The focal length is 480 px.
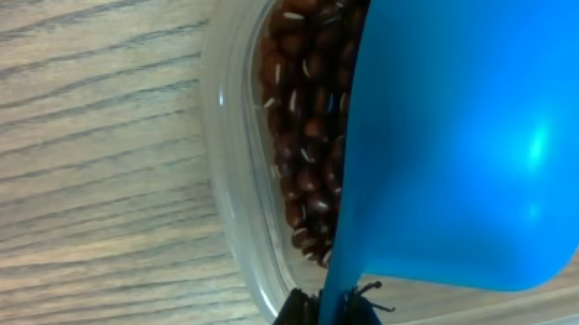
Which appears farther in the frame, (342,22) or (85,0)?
(85,0)

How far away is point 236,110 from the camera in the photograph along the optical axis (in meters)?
0.170

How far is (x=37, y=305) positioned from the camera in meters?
0.192

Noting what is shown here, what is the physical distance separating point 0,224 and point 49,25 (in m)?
0.074

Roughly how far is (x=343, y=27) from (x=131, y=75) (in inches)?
3.07

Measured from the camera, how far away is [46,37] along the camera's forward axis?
0.524 ft

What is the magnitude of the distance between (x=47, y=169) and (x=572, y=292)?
0.222 metres

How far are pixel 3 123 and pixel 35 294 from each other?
67 millimetres

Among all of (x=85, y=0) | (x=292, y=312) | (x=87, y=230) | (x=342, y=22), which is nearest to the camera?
(x=292, y=312)

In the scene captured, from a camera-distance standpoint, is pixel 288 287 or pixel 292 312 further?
pixel 288 287

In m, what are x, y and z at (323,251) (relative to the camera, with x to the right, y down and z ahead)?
(0.011, 0.026, 0.142)

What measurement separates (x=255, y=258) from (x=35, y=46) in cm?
10.6

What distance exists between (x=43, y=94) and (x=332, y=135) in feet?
0.331

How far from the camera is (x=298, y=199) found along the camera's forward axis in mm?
135

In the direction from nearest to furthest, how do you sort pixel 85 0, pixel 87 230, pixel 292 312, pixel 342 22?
pixel 292 312
pixel 342 22
pixel 85 0
pixel 87 230

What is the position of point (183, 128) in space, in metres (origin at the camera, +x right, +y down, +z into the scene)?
(-0.036, -0.012, 0.172)

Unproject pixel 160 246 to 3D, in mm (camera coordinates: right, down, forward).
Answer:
(-48, 32, 187)

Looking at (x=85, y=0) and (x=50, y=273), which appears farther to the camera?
(x=50, y=273)

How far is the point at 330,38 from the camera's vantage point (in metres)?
0.126

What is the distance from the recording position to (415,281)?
199 mm

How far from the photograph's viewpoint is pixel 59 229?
182mm

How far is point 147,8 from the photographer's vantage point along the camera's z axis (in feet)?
0.518

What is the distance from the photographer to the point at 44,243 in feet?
0.602
